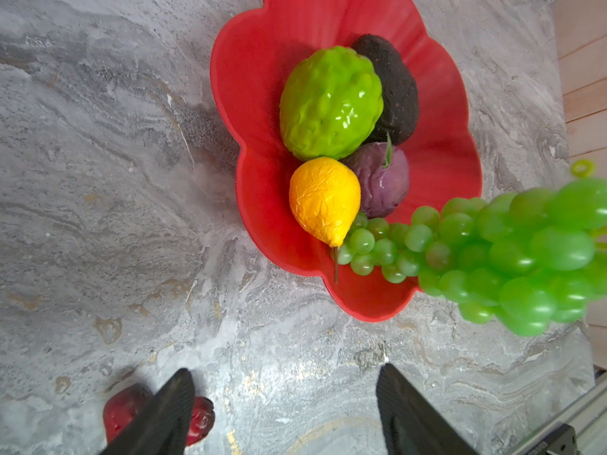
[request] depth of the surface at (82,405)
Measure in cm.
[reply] Roughly 13.4 centimetres from the viewpoint.
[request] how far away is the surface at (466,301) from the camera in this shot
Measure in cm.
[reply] Estimated at 13.9 centimetres.
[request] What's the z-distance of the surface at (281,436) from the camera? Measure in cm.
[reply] I'd estimate 19.0 centimetres.
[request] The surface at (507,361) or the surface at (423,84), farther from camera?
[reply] The surface at (507,361) is further away.
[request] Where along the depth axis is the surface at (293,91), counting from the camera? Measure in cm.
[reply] The surface at (293,91) sits about 17.6 centimetres away.
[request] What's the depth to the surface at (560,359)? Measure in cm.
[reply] It's 42.6 centimetres away.
